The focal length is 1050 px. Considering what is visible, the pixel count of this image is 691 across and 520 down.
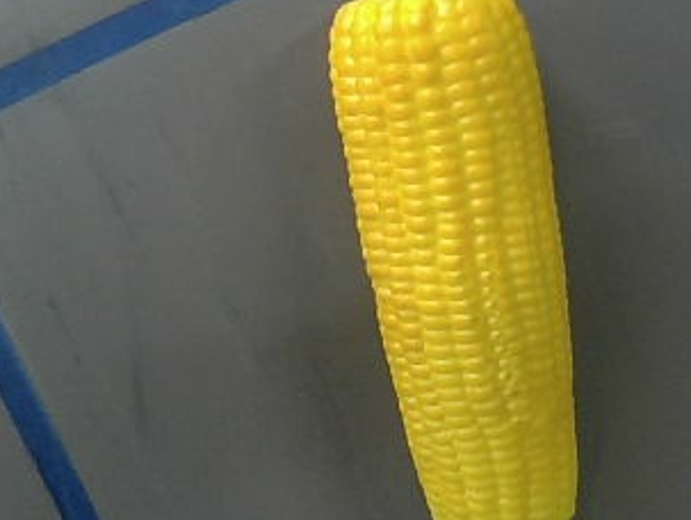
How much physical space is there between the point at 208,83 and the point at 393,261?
72 millimetres

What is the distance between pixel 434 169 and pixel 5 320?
0.129 m

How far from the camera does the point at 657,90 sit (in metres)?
0.308

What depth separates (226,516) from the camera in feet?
1.040

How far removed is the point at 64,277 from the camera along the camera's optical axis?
29.4cm

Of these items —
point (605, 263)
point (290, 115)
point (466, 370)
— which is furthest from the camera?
point (605, 263)

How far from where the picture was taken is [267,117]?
0.294 m

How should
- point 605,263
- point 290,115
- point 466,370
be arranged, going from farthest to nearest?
point 605,263 > point 290,115 > point 466,370

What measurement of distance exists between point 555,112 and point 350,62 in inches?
2.89

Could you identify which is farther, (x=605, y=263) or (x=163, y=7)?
(x=605, y=263)

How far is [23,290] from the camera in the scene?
0.293 metres

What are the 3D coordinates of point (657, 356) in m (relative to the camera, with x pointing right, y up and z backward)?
(0.091, -0.028, -0.326)

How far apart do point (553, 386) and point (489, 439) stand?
0.021 metres

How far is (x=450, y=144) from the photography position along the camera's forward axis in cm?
25.7

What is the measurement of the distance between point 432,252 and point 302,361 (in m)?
0.065

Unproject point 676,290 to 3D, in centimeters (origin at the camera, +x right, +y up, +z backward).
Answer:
(9.5, -0.8, -32.2)

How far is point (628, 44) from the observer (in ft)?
0.997

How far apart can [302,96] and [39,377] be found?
11.0 centimetres

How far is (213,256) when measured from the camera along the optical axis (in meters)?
0.300

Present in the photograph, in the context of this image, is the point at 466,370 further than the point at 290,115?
No

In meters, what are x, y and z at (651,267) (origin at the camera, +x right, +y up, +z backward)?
(0.088, -0.002, -0.320)

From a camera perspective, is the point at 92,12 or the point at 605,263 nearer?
the point at 92,12

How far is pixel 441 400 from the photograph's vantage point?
279 mm
